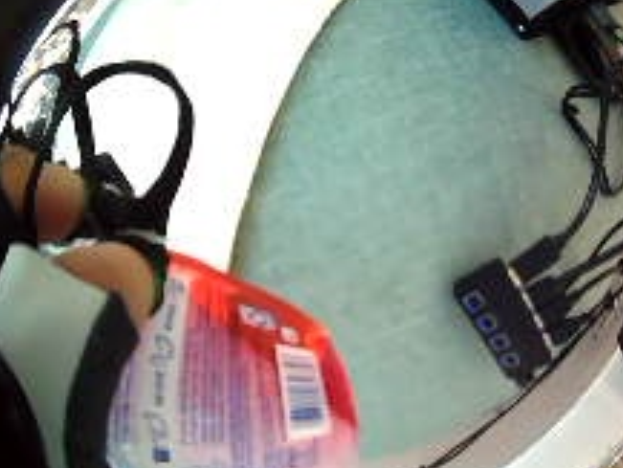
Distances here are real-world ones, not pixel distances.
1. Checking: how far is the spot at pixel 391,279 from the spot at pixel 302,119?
114 millimeters
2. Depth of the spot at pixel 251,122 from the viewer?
132 millimeters
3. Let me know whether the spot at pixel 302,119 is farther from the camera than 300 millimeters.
No
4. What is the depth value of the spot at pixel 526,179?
113 millimeters
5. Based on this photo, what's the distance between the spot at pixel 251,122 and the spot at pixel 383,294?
136 millimeters
